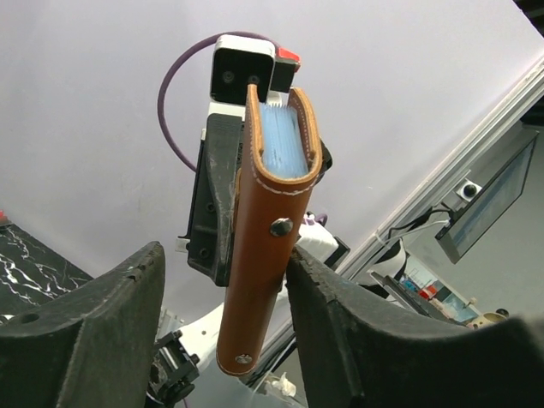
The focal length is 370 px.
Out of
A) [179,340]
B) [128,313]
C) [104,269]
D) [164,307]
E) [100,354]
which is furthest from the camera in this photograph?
[164,307]

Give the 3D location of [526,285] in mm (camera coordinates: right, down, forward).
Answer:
(1898, 616, 2983)

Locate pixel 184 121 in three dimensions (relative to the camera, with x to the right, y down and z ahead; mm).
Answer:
(-175, -165, 725)

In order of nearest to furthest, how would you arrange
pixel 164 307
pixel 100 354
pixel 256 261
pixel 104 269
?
pixel 100 354 < pixel 256 261 < pixel 104 269 < pixel 164 307

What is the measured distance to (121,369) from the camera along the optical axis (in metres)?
0.086

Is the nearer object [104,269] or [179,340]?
[179,340]

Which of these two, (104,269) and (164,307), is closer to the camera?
(104,269)

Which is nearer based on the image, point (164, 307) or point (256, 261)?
point (256, 261)

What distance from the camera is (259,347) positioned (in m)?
0.151

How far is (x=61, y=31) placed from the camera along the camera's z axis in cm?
65.8

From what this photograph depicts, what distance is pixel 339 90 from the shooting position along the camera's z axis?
0.744 metres

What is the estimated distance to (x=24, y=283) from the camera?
607 millimetres

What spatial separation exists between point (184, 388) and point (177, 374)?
33 mm

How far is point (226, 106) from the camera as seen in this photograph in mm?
267

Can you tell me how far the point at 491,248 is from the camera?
338.1 cm

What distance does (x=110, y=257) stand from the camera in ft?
2.567

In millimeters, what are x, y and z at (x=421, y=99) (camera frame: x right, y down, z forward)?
(291, -205, 767)

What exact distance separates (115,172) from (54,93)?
0.193m

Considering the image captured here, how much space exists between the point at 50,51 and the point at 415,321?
80.6 cm

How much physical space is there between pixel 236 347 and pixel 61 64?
2.405ft

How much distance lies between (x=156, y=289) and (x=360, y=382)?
84mm

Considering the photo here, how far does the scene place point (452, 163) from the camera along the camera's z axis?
2.607ft

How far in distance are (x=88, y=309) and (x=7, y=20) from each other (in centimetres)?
81.8
